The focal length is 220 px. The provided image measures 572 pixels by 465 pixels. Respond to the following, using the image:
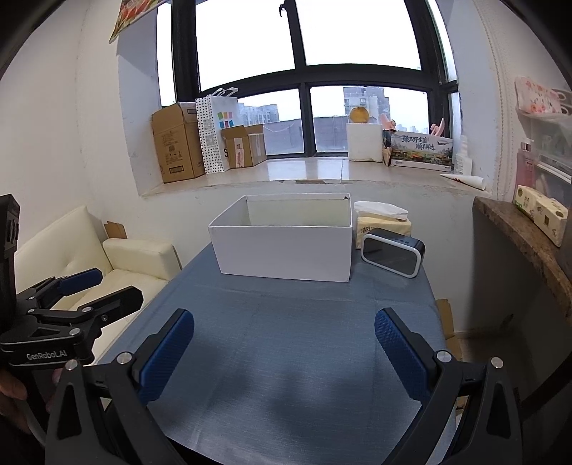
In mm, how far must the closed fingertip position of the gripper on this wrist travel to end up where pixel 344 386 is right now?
197

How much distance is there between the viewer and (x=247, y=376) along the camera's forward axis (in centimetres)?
26.7

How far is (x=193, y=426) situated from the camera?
19.4 centimetres

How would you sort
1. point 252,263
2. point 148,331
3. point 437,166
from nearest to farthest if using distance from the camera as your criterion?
point 148,331
point 252,263
point 437,166

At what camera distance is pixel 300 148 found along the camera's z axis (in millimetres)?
1142

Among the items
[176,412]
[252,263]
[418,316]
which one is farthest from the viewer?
[252,263]

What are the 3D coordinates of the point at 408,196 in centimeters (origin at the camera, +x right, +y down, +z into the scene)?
(38.3, -15.6, 57.6)

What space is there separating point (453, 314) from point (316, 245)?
0.826 m

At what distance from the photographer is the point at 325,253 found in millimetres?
396

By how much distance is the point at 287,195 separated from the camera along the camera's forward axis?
0.570 m

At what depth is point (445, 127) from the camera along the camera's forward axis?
0.739 m

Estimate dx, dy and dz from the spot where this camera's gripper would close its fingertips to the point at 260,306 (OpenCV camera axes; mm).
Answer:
(-41, 70, 260)

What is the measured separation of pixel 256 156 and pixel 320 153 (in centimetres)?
35.5

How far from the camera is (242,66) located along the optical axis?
0.952 m

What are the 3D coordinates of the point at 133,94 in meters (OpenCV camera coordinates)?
(-0.718, -0.735, 0.679)

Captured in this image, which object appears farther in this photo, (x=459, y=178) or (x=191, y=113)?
(x=191, y=113)

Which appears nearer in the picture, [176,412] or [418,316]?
[176,412]

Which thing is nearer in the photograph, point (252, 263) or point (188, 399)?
point (188, 399)

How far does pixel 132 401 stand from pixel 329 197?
1.821ft

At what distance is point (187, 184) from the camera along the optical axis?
2.869ft

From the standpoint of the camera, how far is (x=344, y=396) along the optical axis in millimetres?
224

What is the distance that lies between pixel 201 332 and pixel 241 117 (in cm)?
120.2

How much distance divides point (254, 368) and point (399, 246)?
341 millimetres

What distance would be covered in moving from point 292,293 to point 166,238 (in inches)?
31.51

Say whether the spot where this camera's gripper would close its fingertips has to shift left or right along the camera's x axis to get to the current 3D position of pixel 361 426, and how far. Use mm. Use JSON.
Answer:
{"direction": "right", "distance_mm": 93}

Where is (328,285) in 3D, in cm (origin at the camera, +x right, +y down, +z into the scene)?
(9.0, 7.4, 41.9)

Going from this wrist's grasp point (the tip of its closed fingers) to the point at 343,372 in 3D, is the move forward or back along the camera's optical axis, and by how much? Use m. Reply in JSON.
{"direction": "forward", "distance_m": 0.126}
